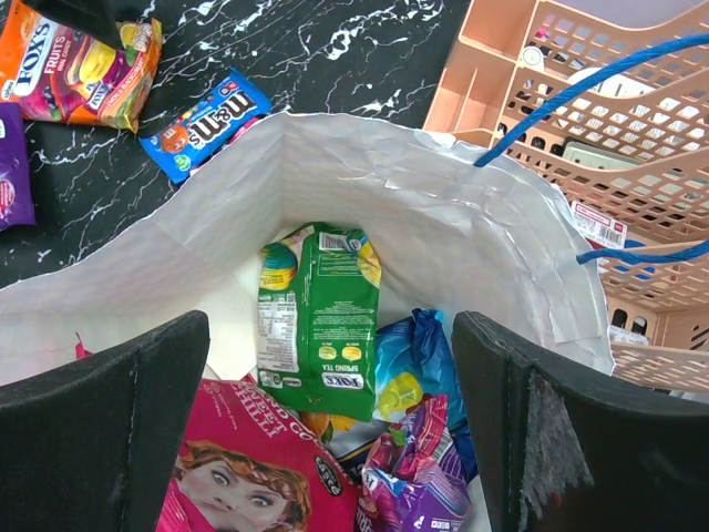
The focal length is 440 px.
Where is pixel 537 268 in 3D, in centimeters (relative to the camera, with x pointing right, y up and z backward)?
(10.3, 0.1, -24.4)

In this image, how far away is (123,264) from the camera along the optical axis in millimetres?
202

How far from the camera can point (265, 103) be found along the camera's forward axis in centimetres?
46.8

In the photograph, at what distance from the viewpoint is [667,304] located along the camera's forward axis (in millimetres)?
441

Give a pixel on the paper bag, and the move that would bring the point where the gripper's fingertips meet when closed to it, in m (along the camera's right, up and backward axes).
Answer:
[366, 178], offset (0.014, 0.068, -0.097)

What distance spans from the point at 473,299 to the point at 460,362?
0.628 ft

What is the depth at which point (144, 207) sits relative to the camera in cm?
45.5

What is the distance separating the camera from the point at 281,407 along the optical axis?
367 mm

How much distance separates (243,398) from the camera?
1.091 ft

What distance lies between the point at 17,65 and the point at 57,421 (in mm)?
549

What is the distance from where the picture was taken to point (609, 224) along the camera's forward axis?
1.525 ft

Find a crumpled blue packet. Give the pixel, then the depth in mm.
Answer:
(415, 359), 363 mm

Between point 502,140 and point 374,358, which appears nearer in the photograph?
point 502,140

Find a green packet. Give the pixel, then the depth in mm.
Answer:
[319,321], 386 mm

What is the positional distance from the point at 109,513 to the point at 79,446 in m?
0.02

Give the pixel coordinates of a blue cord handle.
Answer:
[578, 88]

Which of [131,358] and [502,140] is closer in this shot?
[131,358]

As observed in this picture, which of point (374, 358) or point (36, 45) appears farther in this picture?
point (36, 45)

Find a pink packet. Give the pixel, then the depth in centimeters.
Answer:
(256, 467), 27.5 centimeters

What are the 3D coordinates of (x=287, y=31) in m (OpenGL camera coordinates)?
(-0.079, 0.276, -0.502)

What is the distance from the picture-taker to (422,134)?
0.20 metres

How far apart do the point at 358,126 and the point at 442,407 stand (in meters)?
0.23
